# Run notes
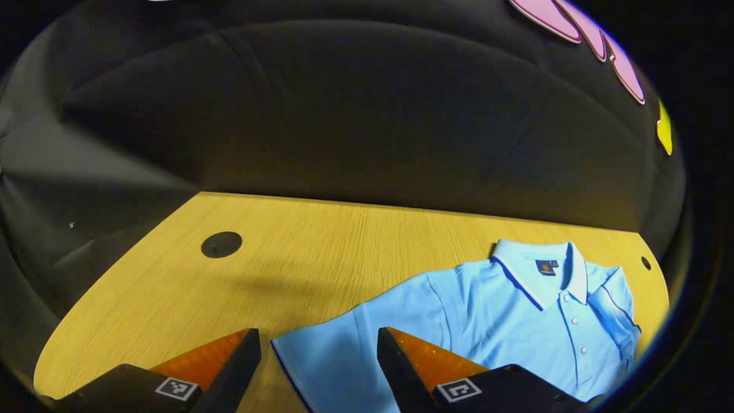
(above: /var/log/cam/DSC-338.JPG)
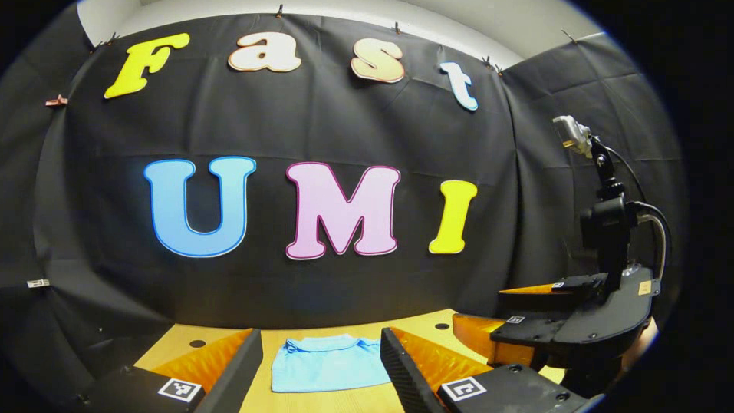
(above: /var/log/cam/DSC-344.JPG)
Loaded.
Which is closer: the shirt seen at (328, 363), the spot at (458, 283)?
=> the shirt seen at (328, 363)
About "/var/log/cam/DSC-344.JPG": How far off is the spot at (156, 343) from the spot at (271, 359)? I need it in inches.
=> 15.0 inches
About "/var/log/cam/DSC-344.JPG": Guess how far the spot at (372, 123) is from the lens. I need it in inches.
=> 29.7 inches
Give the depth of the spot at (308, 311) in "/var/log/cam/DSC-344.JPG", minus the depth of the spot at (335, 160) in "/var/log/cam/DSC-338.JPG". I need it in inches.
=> 15.9 inches
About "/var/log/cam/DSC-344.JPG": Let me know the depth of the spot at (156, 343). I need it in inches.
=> 16.3 inches
